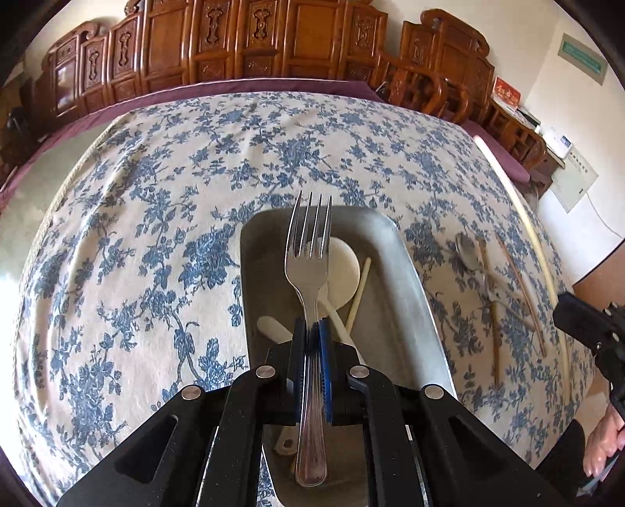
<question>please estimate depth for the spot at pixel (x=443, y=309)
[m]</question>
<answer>approximately 0.215 m</answer>
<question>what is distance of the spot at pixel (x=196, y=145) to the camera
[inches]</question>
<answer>approximately 11.9 in</answer>
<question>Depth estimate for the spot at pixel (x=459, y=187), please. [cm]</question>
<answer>approximately 34.5 cm</answer>
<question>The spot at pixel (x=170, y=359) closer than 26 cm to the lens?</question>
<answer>yes</answer>
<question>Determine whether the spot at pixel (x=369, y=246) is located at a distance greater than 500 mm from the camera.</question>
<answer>no</answer>
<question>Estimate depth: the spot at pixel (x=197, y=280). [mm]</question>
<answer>approximately 195 mm</answer>
